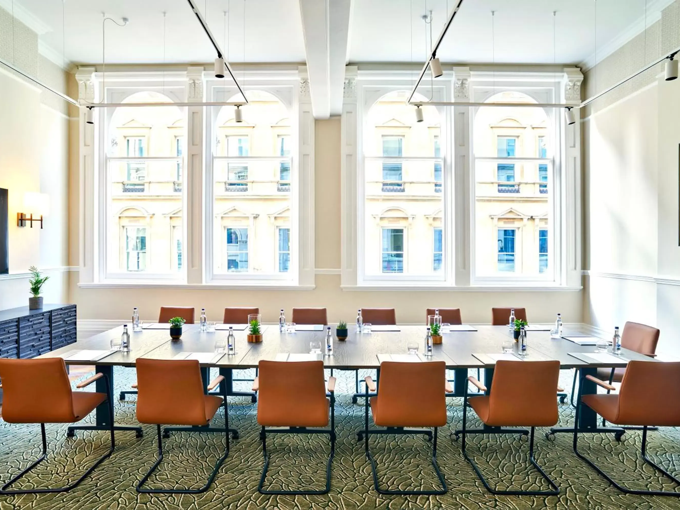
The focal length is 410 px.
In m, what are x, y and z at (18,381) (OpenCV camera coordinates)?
(-2.15, 0.85, 2.79)

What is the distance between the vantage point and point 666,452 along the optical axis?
3.27 m

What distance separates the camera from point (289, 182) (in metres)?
6.55

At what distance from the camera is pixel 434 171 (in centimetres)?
656

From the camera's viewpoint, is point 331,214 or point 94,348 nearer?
point 94,348

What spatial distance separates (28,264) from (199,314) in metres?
2.29

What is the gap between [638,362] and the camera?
2.74 meters

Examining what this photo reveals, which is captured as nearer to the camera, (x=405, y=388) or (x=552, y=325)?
(x=405, y=388)

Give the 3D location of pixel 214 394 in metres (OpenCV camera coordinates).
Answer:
(-1.20, 1.34, 3.99)

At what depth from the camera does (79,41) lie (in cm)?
583

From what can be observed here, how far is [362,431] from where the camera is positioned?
11.1 ft

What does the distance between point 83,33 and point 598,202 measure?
7.63 m

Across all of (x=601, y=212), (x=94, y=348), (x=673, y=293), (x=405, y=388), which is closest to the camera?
(x=405, y=388)

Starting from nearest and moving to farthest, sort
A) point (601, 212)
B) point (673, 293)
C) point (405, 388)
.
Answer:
1. point (405, 388)
2. point (673, 293)
3. point (601, 212)

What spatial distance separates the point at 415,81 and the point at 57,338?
240 inches

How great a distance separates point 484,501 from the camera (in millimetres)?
2612

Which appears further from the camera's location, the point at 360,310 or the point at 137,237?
the point at 137,237

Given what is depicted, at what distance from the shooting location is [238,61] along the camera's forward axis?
6.33 m

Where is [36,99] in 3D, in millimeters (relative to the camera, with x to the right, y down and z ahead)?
(-4065, -2086, 5580)

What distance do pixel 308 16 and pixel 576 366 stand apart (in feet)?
11.8

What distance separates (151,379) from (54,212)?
4777 millimetres

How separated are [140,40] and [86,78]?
1351mm

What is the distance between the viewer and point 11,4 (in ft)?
16.4
